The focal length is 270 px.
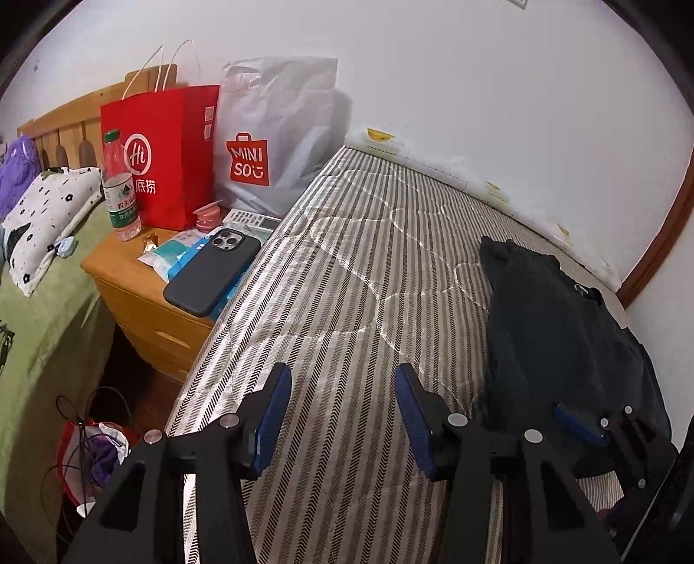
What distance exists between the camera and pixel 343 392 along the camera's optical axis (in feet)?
0.48

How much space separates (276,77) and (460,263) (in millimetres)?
390

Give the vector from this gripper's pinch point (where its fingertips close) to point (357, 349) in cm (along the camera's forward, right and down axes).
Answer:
(3.8, 0.9, -0.2)

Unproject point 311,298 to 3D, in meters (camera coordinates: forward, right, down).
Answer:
(0.187, -0.022, 0.000)

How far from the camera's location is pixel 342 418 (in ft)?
0.44

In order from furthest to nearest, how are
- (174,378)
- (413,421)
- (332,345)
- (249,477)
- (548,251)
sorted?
(174,378)
(548,251)
(332,345)
(413,421)
(249,477)

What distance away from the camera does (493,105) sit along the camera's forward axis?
36.9cm

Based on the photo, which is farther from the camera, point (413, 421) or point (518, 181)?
point (518, 181)

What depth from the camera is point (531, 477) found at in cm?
4.7

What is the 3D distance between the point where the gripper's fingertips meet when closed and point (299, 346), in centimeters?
3.9

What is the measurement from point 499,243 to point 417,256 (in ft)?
0.43

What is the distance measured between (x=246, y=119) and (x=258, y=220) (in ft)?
0.62

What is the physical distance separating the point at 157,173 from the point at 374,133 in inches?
15.51

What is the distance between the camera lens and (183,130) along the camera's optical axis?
0.986 feet

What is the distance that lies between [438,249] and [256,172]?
0.34m

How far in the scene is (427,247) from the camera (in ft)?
0.91

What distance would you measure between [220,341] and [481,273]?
10.54 inches

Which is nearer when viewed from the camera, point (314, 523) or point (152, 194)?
point (314, 523)

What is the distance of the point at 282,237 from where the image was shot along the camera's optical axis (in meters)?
0.23

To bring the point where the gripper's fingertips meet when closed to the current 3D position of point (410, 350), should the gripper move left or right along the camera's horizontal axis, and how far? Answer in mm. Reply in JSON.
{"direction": "right", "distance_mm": 47}

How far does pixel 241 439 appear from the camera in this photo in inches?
2.76

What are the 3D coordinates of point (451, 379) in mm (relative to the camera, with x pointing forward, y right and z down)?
(169, 76, 57)

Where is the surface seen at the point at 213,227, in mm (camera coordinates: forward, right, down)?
(438, -240, -131)

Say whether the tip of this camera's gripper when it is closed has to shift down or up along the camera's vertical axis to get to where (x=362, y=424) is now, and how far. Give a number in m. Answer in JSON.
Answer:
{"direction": "down", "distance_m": 0.035}

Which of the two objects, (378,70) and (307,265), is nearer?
(307,265)

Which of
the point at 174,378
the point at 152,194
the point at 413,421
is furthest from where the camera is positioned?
the point at 174,378

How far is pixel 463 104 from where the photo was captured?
0.39 meters
